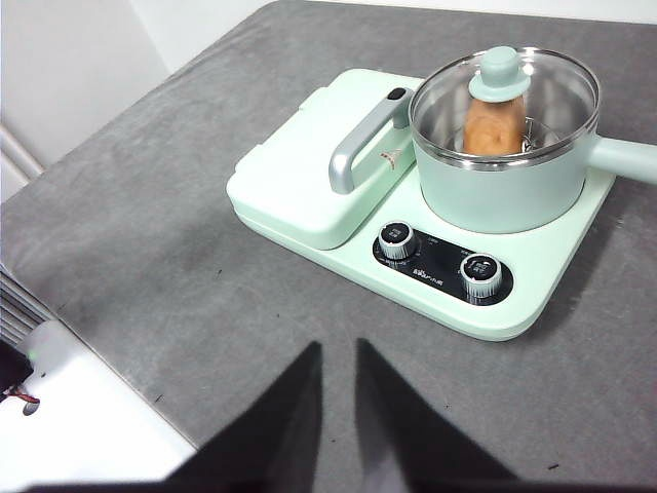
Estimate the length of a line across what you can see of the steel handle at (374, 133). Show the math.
Real size: about 13.0 cm
Endpoints: (331, 184), (411, 91)
Size in pixels = sqrt((411 - 331)^2 + (184 - 91)^2) = 123 px
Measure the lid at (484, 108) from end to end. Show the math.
Real size: about 15.3 cm
Endpoints: (410, 108), (597, 108)
Size in pixels = 597 - 410 = 187 px
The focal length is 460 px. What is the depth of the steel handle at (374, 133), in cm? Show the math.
Distance = focal length * real size / size in pixels = 460 * 13.0 / 123 = 48.6 cm
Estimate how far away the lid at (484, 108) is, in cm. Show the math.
Distance = focal length * real size / size in pixels = 460 * 15.3 / 187 = 37.6 cm
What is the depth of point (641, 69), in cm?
59.3
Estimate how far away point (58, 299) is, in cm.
59.3
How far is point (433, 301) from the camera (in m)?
0.396
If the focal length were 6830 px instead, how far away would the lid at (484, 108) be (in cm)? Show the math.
Distance = focal length * real size / size in pixels = 6830 * 15.3 / 187 = 558.8 cm
